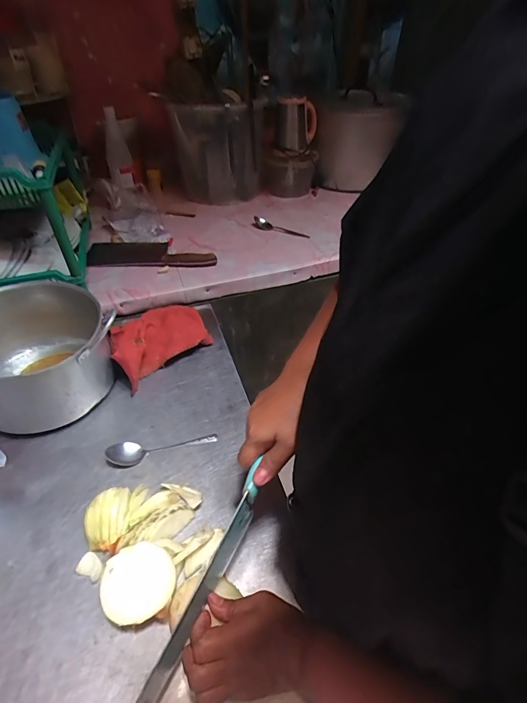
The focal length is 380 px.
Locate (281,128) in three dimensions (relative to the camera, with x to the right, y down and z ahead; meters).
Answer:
(0.052, -0.646, 1.096)

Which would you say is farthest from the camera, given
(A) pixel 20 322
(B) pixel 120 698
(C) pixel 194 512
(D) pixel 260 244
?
(D) pixel 260 244

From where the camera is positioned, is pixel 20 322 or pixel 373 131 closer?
pixel 20 322

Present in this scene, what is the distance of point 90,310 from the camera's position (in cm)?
74.7

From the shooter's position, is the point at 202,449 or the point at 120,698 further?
the point at 202,449

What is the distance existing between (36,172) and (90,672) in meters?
0.812

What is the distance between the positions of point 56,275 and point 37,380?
303 mm

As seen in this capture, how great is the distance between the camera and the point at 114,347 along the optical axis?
675mm

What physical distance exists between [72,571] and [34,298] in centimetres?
45.7

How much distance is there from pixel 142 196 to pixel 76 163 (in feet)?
0.840

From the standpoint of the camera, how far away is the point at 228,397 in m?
0.634

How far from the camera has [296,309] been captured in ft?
3.127

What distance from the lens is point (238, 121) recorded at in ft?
3.381

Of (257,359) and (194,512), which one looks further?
(257,359)

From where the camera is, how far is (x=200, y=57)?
114.7cm

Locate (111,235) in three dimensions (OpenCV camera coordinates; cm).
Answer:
(-40.1, -30.6, 99.8)

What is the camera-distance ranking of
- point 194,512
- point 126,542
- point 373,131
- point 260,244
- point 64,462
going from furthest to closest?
point 373,131 → point 260,244 → point 64,462 → point 194,512 → point 126,542

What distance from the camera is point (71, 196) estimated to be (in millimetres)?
1001

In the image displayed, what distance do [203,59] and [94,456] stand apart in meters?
1.216

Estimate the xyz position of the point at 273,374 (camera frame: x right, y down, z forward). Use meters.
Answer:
(0.027, 0.064, 1.045)

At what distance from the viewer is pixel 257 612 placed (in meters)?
0.360

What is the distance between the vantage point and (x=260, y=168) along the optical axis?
112.8cm

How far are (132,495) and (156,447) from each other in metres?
0.085
